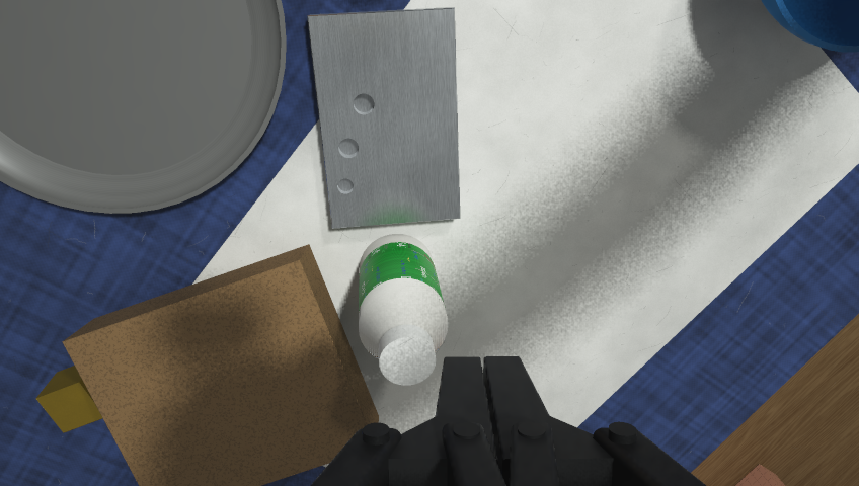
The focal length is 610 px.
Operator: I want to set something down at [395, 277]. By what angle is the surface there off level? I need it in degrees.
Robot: 90°.
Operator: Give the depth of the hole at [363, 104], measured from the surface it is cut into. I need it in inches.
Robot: 0.3 in.
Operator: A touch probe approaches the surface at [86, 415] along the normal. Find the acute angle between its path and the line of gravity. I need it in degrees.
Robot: 0°.
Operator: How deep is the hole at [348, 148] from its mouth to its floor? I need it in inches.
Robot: 0.3 in.
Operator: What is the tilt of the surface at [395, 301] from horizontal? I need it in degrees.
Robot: 60°.
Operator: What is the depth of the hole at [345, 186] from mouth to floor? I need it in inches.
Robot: 0.2 in.
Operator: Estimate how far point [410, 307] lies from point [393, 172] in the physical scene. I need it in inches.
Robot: 3.7 in.
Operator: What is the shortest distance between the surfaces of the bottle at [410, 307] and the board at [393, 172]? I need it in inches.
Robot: 0.5 in.
